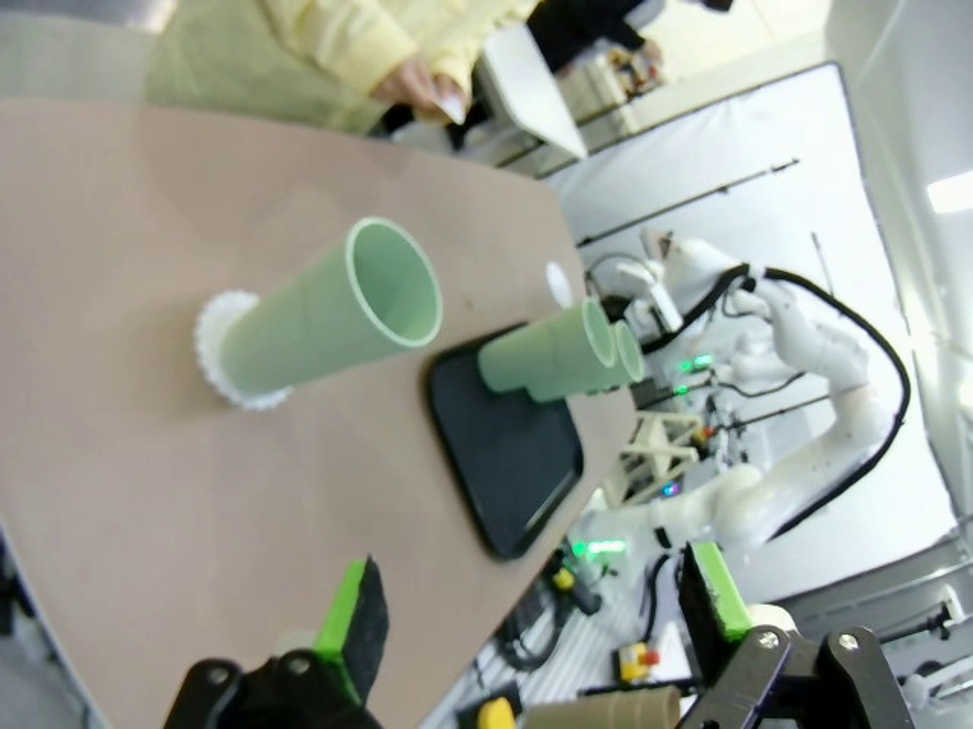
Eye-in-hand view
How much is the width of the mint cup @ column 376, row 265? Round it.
0.07 metres.
